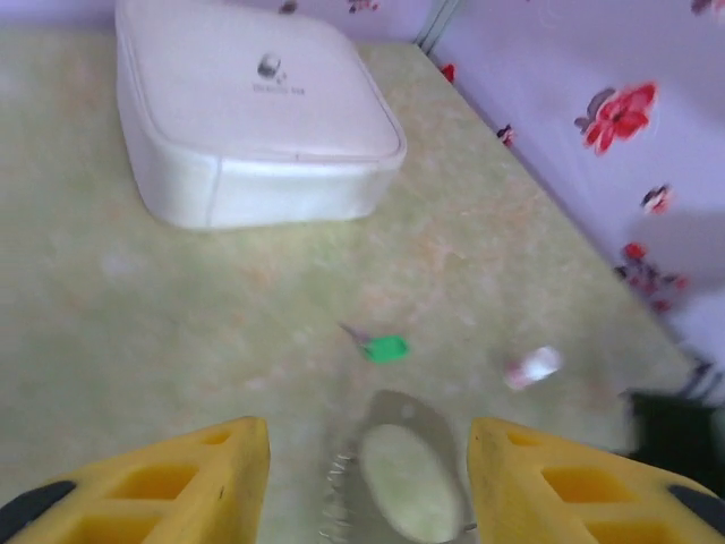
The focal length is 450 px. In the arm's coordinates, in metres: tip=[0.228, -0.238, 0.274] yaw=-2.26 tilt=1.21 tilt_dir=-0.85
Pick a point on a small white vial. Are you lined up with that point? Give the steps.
Small white vial: at (542, 362)
Where the gripper would land if lowered straight down: below the picture
Gap right in the picture ≈ 0.275 m
Gap up in the picture ≈ 0.167 m
Picture right, in the arm's axes = (cos(yaw), sin(yaw)) = (cos(-2.26), sin(-2.26)) = (-0.636, -0.772)
Picture up, in the arm's axes = (-sin(yaw), cos(yaw)) = (0.772, -0.636)
Move = gap right · picture right + gap up · picture up = 0.275 · (-0.636, -0.772) + 0.167 · (0.772, -0.636) = (-0.046, -0.319) m
Goal = tip + move = (0.228, -0.238) + (-0.046, -0.319) = (0.182, -0.557) m
Distance to move = √((-0.046)² + (-0.319)²) = 0.322 m
Lined up (within 0.02 m)? 0.322 ≥ 0.02, so no
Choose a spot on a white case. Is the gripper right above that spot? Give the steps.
White case: at (257, 121)
Where the gripper would land if lowered straight down: below the picture
Gap right in the picture ≈ -0.039 m
Gap up in the picture ≈ 0.306 m
Picture right, in the arm's axes = (cos(yaw), sin(yaw)) = (cos(-2.26), sin(-2.26)) = (-0.636, -0.772)
Picture up, in the arm's axes = (-sin(yaw), cos(yaw)) = (0.772, -0.636)
Move = gap right · picture right + gap up · picture up = -0.039 · (-0.636, -0.772) + 0.306 · (0.772, -0.636) = (0.261, -0.165) m
Goal = tip + move = (0.228, -0.238) + (0.261, -0.165) = (0.489, -0.403) m
Distance to move = √(0.261² + (-0.165)²) = 0.309 m
Lined up (within 0.02 m)? 0.309 ≥ 0.02, so no
